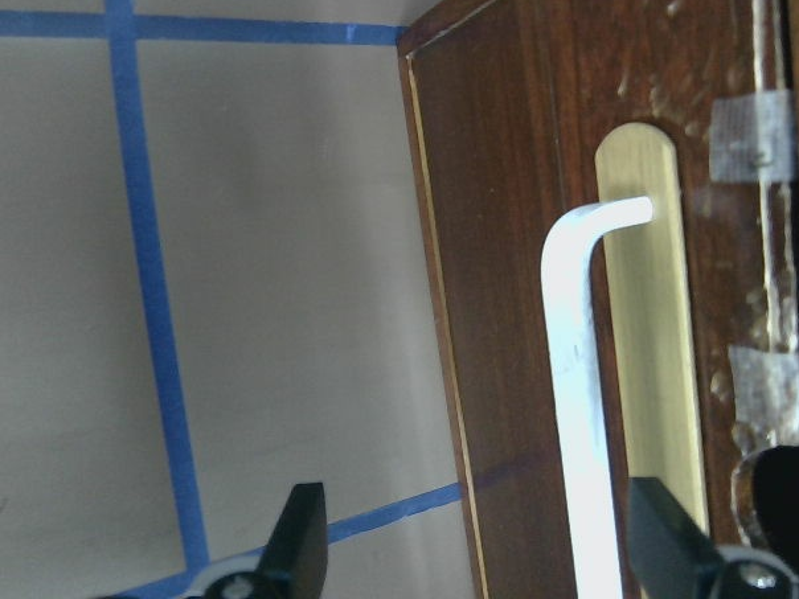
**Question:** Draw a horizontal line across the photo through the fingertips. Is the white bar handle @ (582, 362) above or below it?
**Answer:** above

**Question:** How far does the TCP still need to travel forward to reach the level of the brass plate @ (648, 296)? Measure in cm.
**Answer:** ~2.4 centimeters

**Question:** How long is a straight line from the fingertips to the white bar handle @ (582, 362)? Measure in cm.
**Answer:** ~4.7 centimeters

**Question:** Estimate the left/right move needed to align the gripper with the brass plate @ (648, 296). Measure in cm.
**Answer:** right 5.2 centimeters

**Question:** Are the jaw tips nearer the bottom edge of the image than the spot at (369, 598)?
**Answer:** no

